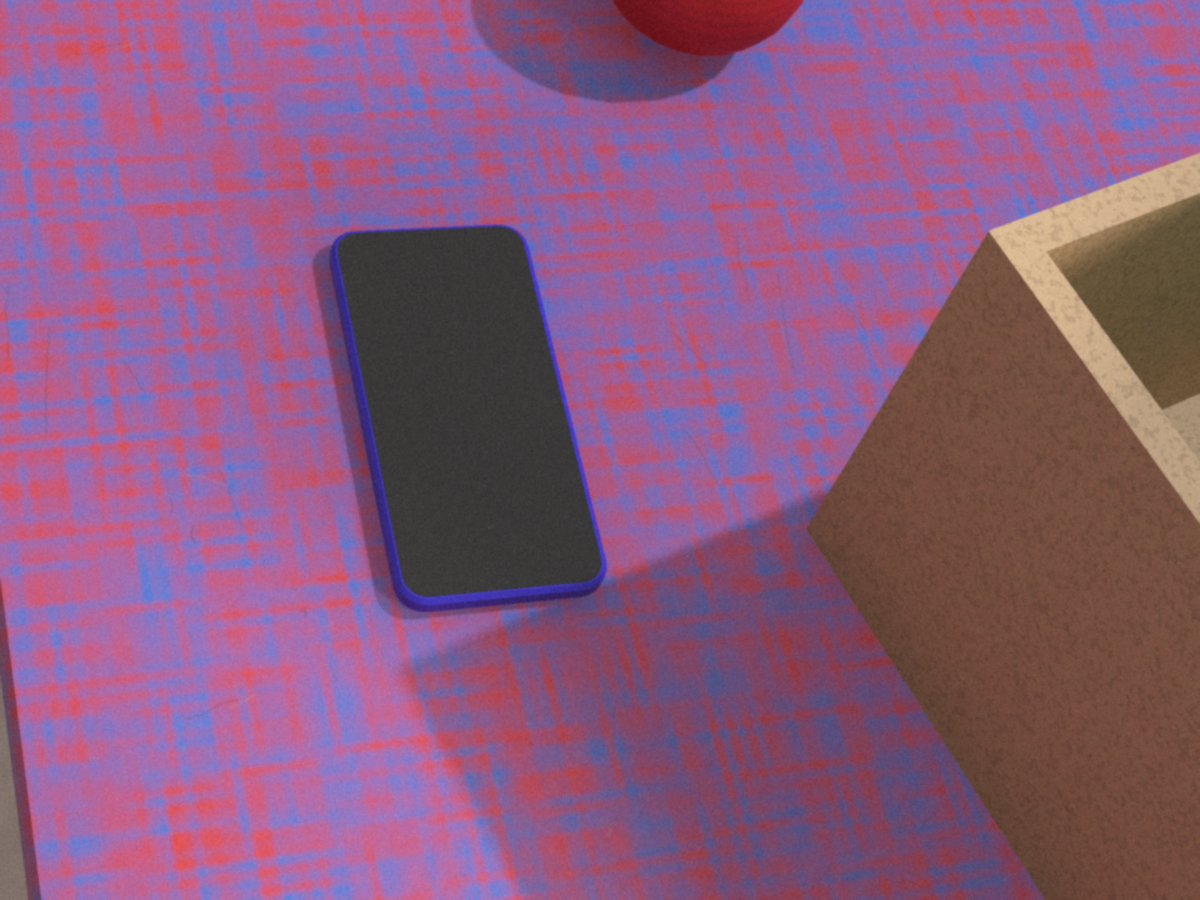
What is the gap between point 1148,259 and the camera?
68.9 centimetres

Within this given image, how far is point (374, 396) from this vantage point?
0.758 meters

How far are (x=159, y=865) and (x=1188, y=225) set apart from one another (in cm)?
35.4

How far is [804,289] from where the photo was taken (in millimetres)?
832

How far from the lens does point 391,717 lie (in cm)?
70.9

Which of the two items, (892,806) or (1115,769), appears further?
(892,806)

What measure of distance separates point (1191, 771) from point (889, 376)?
22.2 centimetres

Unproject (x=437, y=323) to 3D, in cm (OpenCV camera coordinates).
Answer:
(-5.5, -4.3, 77.8)

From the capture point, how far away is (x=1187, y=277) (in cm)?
72.2

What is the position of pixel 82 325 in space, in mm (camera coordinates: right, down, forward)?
(-169, -41, 756)

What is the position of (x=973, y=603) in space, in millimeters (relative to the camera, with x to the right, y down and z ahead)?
(114, 47, 706)

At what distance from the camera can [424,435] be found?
0.754 meters

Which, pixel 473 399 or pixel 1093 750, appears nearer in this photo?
pixel 1093 750

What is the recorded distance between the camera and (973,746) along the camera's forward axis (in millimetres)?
733

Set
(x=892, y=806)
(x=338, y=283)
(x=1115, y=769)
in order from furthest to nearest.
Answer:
(x=338, y=283), (x=892, y=806), (x=1115, y=769)

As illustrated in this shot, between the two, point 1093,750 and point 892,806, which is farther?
point 892,806

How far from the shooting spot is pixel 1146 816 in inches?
26.18

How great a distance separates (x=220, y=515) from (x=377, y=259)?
0.364 feet

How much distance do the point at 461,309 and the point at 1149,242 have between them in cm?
23.4

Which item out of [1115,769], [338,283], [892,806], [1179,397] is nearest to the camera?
[1115,769]

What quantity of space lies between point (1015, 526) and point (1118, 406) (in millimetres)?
69

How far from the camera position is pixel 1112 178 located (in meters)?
0.894

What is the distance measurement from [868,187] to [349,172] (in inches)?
7.69
